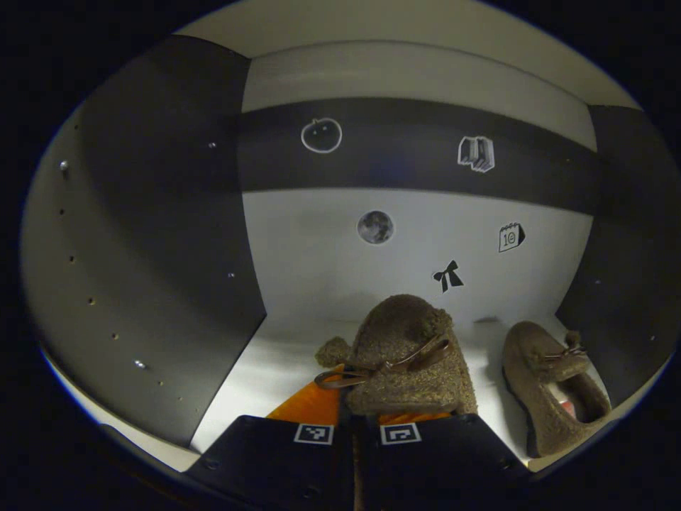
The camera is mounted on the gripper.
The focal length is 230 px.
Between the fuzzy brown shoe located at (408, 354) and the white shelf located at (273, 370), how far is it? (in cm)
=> 17.6 centimetres
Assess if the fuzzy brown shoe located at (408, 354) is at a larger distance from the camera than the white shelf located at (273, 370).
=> No
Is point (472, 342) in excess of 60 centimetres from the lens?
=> No
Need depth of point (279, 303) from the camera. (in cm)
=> 30.3 centimetres
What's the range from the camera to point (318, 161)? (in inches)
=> 8.4 inches
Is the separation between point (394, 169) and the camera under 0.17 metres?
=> No
